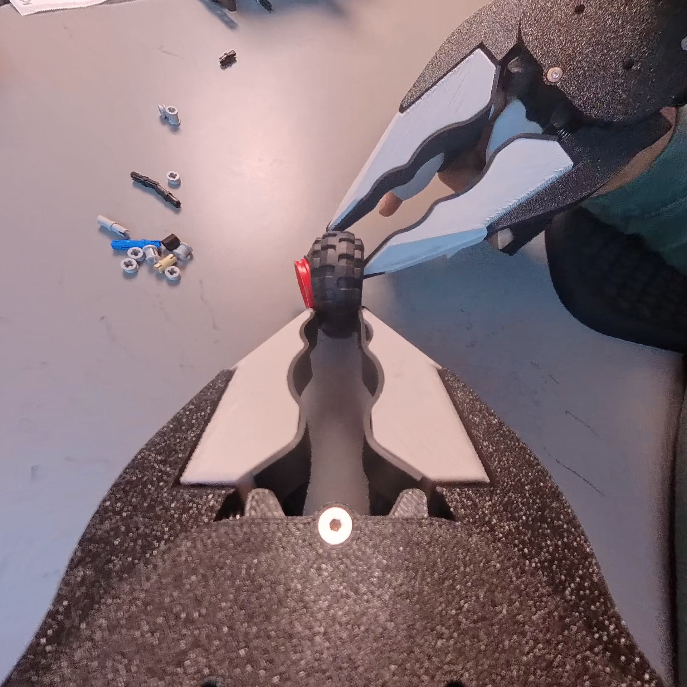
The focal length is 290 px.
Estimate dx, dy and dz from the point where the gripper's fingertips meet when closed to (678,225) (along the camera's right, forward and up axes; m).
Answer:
(0.240, 0.053, 0.070)

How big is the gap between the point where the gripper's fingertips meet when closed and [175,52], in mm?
252

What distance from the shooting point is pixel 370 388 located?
0.366 ft

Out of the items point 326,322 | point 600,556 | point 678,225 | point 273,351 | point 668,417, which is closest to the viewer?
point 273,351

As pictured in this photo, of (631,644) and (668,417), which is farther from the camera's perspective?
(668,417)

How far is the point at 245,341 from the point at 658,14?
0.222 m

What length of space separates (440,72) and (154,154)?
0.177 metres

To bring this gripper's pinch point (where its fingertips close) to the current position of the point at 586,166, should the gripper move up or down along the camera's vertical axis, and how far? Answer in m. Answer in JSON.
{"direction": "up", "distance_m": 0.059}

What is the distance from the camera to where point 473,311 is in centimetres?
21.6

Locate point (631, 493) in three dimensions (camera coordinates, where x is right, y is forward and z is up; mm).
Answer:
(199, 200, -104)

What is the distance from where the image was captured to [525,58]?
0.125m

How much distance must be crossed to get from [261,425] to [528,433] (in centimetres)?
19.2

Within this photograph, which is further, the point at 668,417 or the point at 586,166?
the point at 668,417

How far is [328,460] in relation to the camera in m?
0.157

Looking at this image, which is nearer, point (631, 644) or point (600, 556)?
point (631, 644)

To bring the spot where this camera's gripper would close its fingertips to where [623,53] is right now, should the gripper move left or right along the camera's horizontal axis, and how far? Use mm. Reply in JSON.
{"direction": "right", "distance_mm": 109}

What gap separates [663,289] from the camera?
24.9cm

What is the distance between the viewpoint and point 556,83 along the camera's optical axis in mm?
119

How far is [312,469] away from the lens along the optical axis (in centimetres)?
15.4

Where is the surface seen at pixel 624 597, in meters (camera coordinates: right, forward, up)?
(0.170, 0.175, -0.154)

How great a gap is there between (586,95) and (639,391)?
230mm

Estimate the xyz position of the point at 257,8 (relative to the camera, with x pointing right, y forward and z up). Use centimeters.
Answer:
(-7.8, 25.9, 30.2)

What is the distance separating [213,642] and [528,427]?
8.38 inches

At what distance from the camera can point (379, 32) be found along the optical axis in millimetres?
297

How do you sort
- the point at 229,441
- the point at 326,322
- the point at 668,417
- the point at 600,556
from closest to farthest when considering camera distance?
1. the point at 229,441
2. the point at 326,322
3. the point at 600,556
4. the point at 668,417

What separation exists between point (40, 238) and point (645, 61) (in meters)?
0.286

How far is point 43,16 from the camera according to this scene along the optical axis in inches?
7.81
